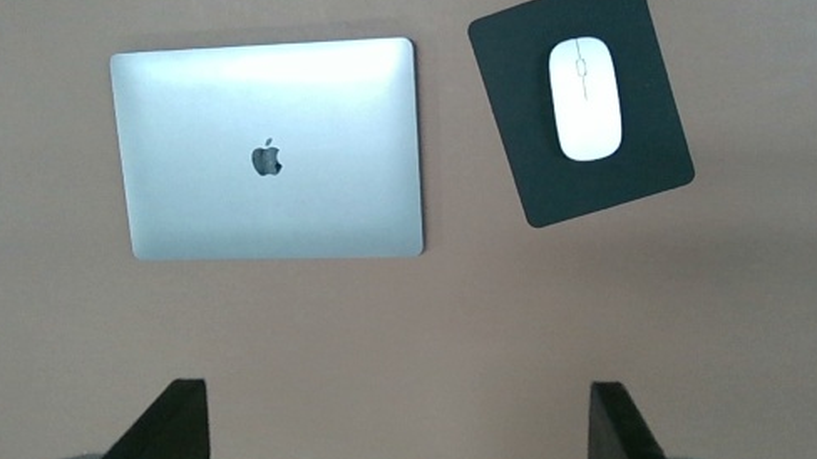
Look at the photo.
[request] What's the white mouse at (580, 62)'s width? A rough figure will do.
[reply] Maybe 0.06m.
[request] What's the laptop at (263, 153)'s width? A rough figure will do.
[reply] Maybe 0.21m.
